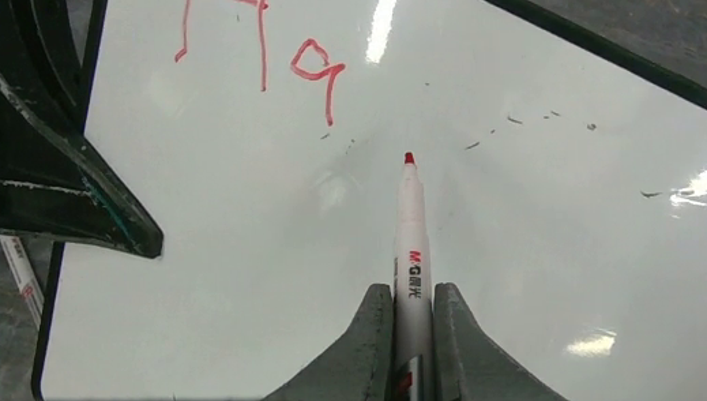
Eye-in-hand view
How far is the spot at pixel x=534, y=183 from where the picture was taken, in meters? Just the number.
0.206

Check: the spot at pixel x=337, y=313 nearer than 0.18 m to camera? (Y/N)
N.

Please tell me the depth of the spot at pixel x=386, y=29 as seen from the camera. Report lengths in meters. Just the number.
0.209

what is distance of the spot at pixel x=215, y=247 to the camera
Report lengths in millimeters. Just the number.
262

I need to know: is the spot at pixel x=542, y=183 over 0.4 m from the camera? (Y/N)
N.

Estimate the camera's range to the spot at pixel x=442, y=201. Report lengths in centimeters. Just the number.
22.0

